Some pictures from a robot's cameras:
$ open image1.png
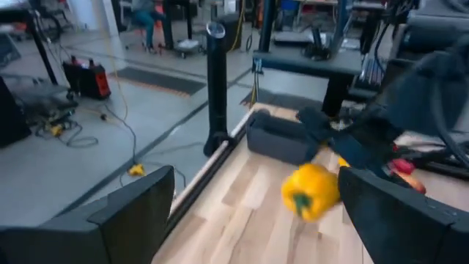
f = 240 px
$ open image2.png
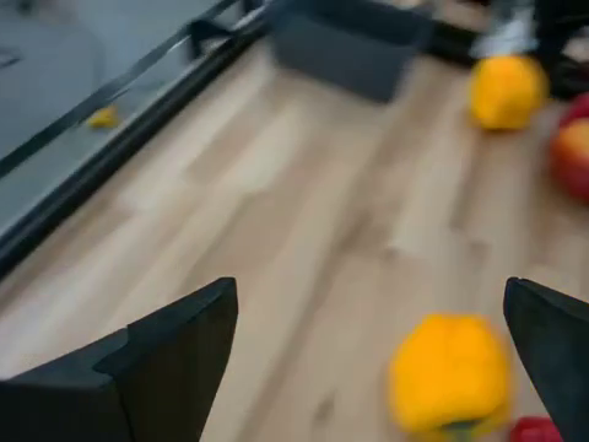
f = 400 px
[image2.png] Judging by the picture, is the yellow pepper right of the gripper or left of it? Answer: right
